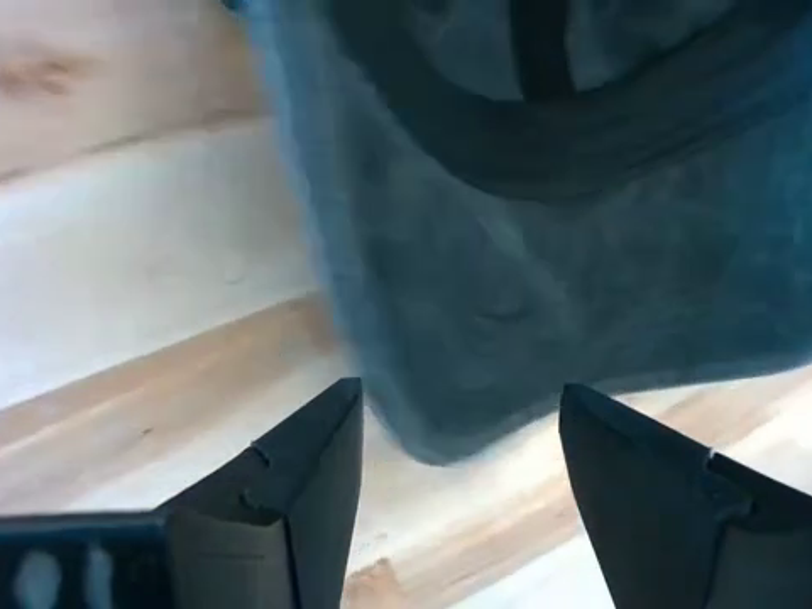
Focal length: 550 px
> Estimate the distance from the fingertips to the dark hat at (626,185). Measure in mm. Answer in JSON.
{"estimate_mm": 91}
